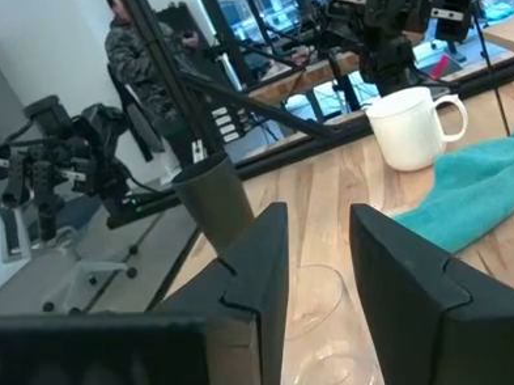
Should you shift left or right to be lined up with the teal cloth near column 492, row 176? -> Aligning the TCP with the teal cloth requires a shift to the right.
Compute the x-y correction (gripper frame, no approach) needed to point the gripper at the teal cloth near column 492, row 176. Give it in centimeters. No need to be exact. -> The alignment correction needed for the teal cloth near column 492, row 176 in the end effector's frame is 20 cm to the right and 13 cm down.
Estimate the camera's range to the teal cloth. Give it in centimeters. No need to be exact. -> The camera is separated from the teal cloth by 45 cm.
